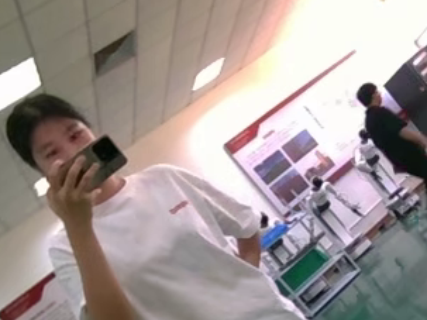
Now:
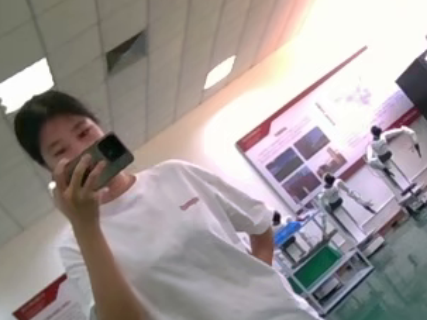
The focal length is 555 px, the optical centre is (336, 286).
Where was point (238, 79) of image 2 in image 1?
[227, 81]
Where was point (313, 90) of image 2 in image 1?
[301, 94]
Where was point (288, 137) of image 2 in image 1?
[276, 140]
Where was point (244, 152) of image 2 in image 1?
[232, 155]
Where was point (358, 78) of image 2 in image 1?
[347, 81]
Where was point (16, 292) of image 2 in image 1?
[0, 292]
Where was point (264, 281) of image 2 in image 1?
[251, 282]
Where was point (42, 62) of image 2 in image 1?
[29, 62]
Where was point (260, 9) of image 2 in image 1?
[249, 11]
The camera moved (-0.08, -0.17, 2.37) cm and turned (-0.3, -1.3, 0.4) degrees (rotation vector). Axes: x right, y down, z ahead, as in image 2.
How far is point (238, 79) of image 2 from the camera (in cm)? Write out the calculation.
Same point in image 1: (227, 81)
Lens distortion: small
With the camera's turn undone = (227, 81) rotated by (0.3, 1.3, -0.4) degrees = (238, 79)
Parallax in x = 238 - 238 = 0 px, too small to triangulate
Estimated depth ~ 874.7 cm
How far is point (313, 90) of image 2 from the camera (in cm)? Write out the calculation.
Same point in image 1: (301, 94)
Lens distortion: small
With the camera's turn undone = (301, 94) rotated by (0.3, 1.3, -0.4) degrees = (312, 91)
Parallax in x = 312 - 313 = -1 px, too small to triangulate
Estimated depth ~ 893.7 cm
